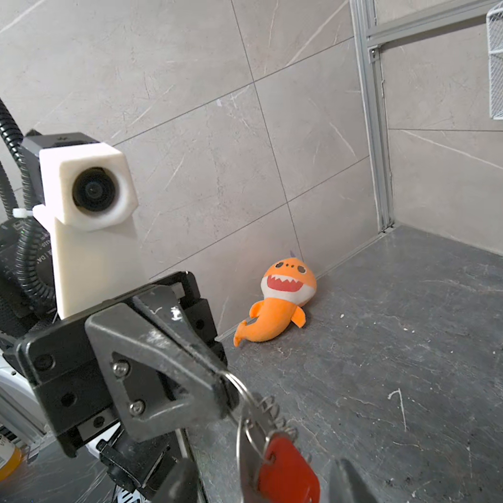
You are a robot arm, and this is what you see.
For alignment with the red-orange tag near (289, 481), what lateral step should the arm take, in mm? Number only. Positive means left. -12
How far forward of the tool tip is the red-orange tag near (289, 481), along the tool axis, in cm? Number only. 2.0
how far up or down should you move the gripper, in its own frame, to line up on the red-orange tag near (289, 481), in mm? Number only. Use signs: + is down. 34
